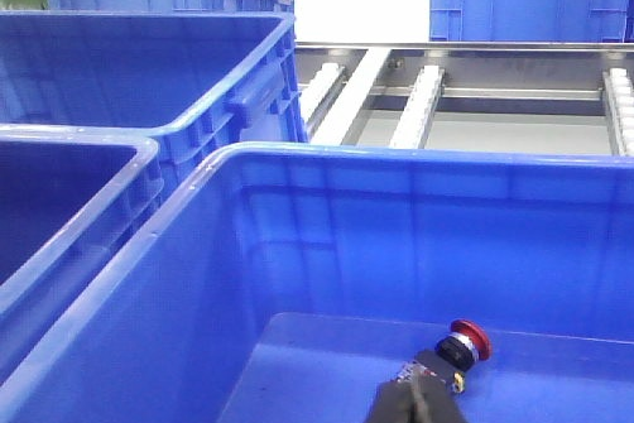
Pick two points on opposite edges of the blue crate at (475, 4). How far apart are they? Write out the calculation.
Physical size ≈ 41.7 cm
Opposite edges: (431, 5), (627, 5)
Apparent size = 627 − 431 = 196 px
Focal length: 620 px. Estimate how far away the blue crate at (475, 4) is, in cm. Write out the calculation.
Depth = focal length × physical size ÷ apparent size = 620 × 41.7 ÷ 196 = 131.9 cm
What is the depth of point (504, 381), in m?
0.473
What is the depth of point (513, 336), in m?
0.509
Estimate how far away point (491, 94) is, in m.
1.081
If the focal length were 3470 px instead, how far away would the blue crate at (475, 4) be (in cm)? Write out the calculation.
Depth = focal length × physical size ÷ apparent size = 3470 × 41.7 ÷ 196 = 738.3 cm
